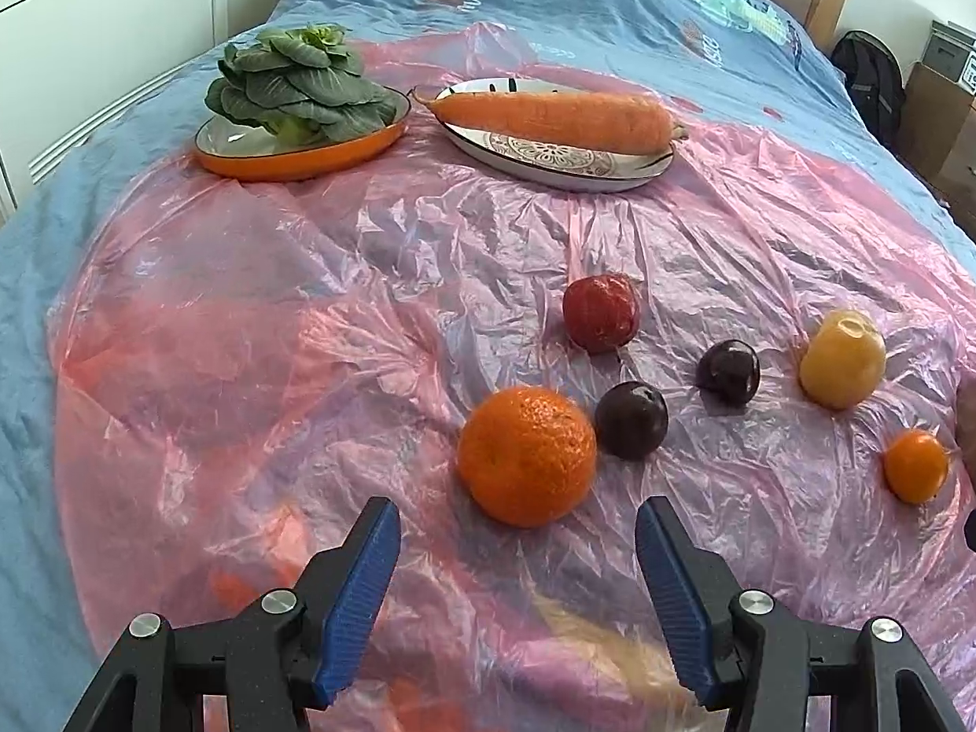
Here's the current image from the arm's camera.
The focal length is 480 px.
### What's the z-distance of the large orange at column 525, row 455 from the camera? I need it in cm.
14.1 cm.

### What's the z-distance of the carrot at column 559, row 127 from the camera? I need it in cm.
30.5 cm.

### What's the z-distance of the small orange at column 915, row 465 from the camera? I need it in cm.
17.7 cm.

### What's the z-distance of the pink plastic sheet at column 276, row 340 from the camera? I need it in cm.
16.8 cm.

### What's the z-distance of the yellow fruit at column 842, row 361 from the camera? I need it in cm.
19.8 cm.

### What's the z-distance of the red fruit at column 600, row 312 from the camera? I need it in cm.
19.9 cm.

